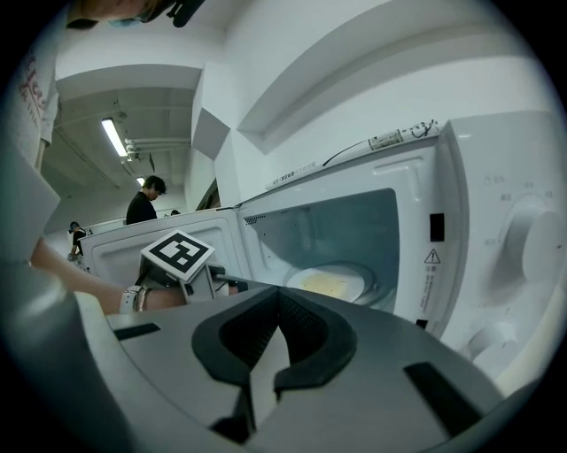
Work out how far the plate at pixel (x=332, y=284) is from the camera's viewpoint. about 242 mm
I want to know how far the plate at pixel (x=332, y=284) is from pixel (x=374, y=154). about 232 mm
Camera-to-pixel (x=254, y=197) range? about 247 mm
